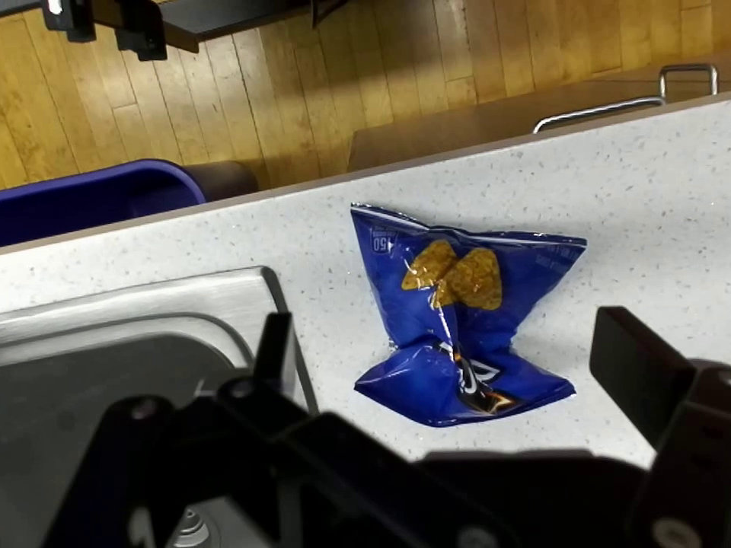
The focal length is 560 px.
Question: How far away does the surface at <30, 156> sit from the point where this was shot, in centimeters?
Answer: Along the camera's viewing axis, the surface at <30, 156> is 119.8 centimeters out.

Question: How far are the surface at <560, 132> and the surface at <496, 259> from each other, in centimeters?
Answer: A string stretched from the surface at <560, 132> to the surface at <496, 259> would measure 9.8 centimeters.

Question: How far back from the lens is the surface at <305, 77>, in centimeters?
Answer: The surface at <305, 77> has a depth from the camera of 114.7 centimeters.

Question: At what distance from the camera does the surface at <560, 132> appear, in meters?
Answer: Looking through the camera, the surface at <560, 132> is about 0.346 meters away.

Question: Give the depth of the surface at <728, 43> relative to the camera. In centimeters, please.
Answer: Looking through the camera, the surface at <728, 43> is about 114.0 centimeters away.

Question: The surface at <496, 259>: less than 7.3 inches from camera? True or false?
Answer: False

